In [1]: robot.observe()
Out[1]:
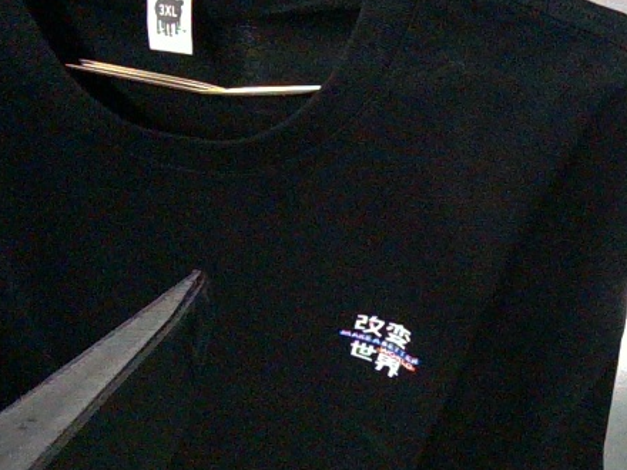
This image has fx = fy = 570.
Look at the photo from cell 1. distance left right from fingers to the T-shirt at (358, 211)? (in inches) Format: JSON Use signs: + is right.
{"right_in": -0.9}
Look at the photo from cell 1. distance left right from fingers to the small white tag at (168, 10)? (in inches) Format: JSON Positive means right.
{"right_in": -3.9}
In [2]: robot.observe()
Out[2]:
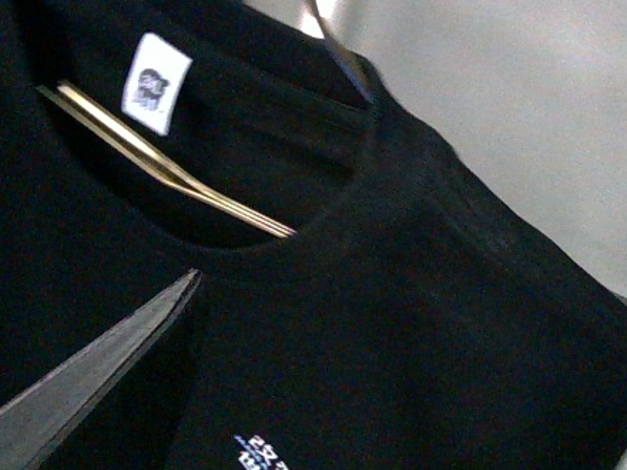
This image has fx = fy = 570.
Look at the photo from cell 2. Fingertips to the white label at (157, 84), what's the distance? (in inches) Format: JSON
{"value_in": 5.1}
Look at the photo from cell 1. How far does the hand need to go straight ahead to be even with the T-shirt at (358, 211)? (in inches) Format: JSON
{"value_in": 5.8}
